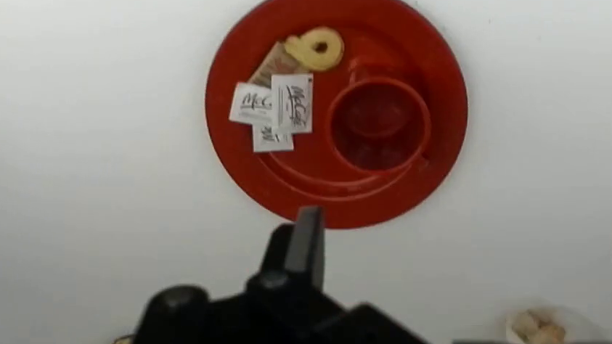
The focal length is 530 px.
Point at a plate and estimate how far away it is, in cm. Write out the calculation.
Location: (435, 184)
Endpoints: (205, 106), (467, 106)
Apparent size = 467 - 205 = 262 px
Actual size: about 26.0 cm
Depth = focal length * actual size / apparent size = 530 * 26.0 / 262 = 52.6 cm
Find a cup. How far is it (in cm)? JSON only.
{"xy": [380, 125], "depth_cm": 52.9}
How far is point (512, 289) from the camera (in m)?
0.622
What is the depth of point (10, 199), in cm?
61.0
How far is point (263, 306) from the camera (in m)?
0.109
